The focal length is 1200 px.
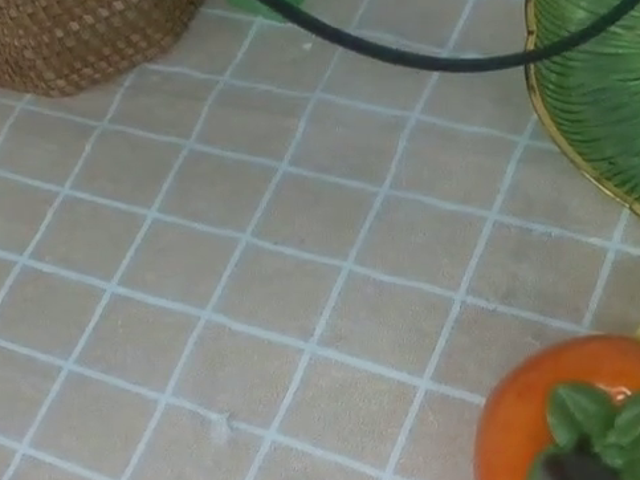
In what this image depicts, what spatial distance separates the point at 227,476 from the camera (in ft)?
1.509

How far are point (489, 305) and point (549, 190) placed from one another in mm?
58

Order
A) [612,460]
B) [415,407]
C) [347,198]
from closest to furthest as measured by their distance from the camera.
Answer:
[612,460]
[415,407]
[347,198]

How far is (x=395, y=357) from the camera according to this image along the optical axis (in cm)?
47.4

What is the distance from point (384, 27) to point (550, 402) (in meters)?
0.240

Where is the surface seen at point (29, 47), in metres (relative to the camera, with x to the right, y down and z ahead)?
(-0.136, -0.091, 0.554)

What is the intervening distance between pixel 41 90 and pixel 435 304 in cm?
23.1

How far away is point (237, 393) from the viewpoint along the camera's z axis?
47.9cm

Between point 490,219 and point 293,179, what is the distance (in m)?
0.089

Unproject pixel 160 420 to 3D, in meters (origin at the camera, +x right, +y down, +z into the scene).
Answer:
(-0.064, 0.073, 0.478)

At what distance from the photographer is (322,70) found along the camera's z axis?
562mm

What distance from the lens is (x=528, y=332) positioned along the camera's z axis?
470 mm

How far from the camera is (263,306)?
1.634ft

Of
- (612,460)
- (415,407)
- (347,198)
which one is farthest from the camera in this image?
(347,198)

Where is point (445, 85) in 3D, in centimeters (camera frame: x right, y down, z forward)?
(5.6, -6.9, 54.3)

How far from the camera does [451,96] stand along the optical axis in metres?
0.538

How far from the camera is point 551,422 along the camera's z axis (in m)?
0.386

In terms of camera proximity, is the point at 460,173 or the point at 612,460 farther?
the point at 460,173

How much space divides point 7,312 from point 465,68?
0.753 feet

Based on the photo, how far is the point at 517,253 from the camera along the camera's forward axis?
0.490m

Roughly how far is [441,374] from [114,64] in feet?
0.748

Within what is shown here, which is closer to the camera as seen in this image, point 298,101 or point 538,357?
point 538,357
